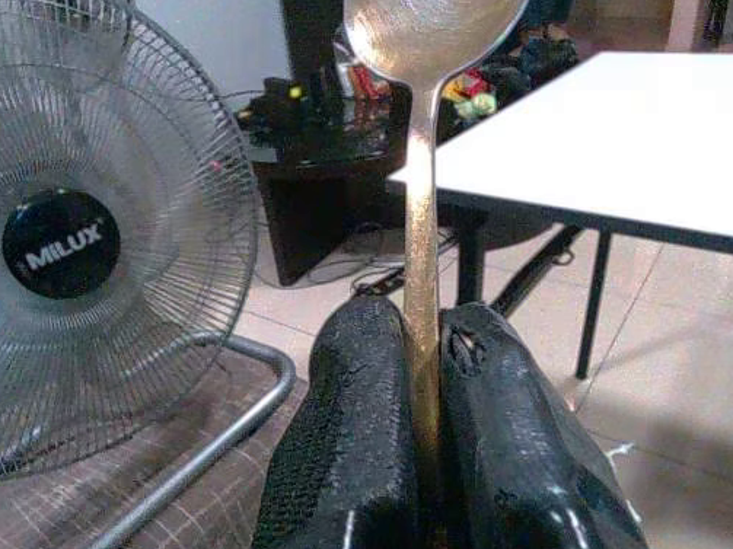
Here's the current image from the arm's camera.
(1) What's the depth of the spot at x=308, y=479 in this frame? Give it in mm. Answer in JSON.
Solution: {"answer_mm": 61}
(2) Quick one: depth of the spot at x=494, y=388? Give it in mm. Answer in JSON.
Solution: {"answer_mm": 69}
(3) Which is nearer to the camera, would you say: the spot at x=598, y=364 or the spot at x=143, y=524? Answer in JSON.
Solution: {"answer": "spot at x=143, y=524"}
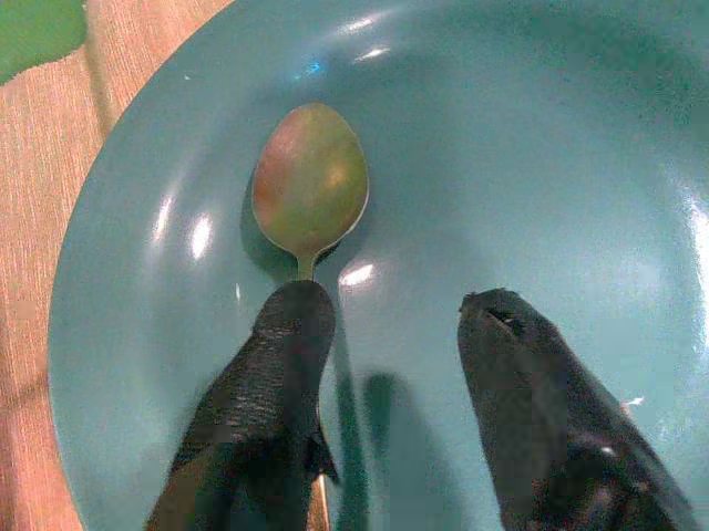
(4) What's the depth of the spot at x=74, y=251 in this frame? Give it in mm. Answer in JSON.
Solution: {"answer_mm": 137}
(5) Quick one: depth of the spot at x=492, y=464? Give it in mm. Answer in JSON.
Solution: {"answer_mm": 82}
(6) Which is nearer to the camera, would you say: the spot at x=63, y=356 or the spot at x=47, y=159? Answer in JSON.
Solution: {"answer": "spot at x=63, y=356"}
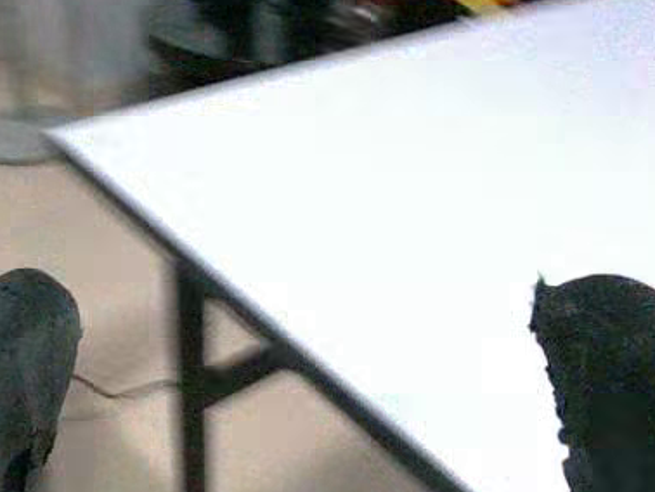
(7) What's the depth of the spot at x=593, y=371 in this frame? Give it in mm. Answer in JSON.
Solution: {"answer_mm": 88}
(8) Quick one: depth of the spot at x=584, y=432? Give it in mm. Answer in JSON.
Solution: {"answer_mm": 91}
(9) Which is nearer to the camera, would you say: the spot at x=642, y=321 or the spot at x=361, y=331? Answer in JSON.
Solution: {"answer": "spot at x=642, y=321"}
